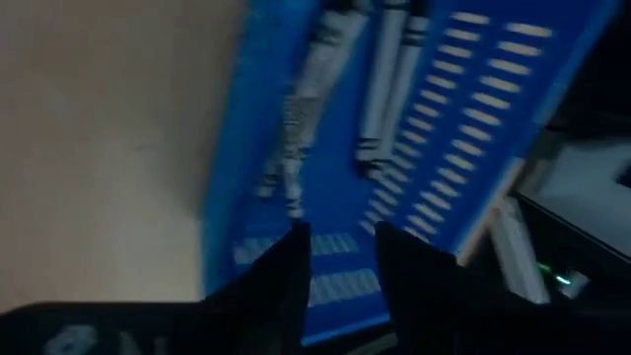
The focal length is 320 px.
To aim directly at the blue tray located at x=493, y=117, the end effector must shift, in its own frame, up.
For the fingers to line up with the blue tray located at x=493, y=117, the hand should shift 6.3 cm to the right.
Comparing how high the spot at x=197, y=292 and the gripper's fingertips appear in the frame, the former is lower.
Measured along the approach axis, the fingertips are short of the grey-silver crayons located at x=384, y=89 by 5.5 cm.
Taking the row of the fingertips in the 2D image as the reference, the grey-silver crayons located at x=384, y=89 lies above it.
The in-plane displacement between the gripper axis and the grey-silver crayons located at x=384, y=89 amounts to 2.0 cm to the right and 4.5 cm up.
